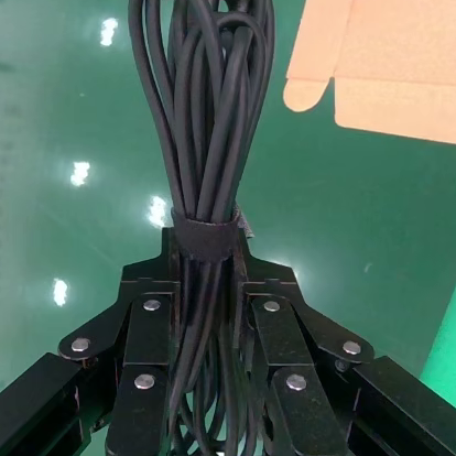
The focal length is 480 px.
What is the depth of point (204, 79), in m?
0.130
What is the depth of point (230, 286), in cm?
15.0
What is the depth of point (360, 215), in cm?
47.7
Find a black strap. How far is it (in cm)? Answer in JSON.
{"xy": [206, 240], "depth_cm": 14.2}
